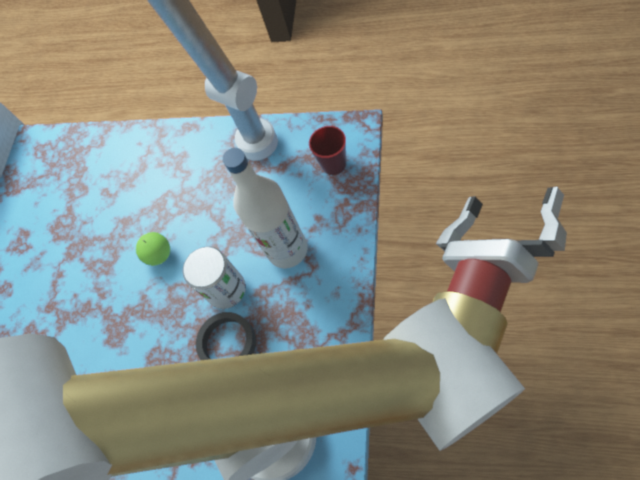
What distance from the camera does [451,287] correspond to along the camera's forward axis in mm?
579

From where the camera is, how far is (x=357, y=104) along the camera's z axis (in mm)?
2028

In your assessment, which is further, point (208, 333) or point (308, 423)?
point (208, 333)

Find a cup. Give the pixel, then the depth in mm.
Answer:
(328, 146), 1036 mm

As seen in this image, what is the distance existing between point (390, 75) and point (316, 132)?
1.170 metres

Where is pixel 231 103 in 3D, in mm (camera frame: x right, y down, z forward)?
(-148, -228, 928)

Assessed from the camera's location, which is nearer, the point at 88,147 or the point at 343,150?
the point at 343,150

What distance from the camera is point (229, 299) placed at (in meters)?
0.935

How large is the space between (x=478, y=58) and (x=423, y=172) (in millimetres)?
511

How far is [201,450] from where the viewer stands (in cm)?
43.5

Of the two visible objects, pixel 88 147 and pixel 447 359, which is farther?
pixel 88 147

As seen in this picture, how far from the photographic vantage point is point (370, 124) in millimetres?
1072

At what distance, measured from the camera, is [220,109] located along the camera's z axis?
2.134 meters

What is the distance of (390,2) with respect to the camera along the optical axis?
2204 mm

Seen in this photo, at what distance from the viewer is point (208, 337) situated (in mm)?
949

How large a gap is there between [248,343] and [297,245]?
180 mm

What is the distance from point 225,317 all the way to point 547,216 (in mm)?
559

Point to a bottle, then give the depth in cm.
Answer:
(265,212), 80.4 cm

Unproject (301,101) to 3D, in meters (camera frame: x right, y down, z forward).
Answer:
(-0.069, -0.518, 2.080)
